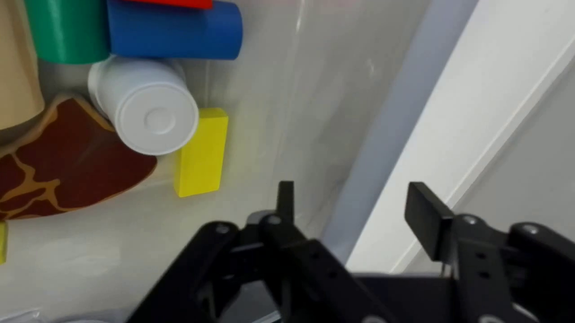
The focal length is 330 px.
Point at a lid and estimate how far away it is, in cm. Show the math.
Location: (156, 115)
Edges: (116, 130), (197, 109)
Apparent span = √((197 − 116)² + (130 − 109)²) = 84 px
True span ≈ 3.6 cm
Depth = focal length × true span / apparent span = 330 × 3.6 / 84 = 14.1 cm
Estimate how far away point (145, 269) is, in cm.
27.0
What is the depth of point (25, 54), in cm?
14.1
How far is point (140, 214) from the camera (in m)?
0.237
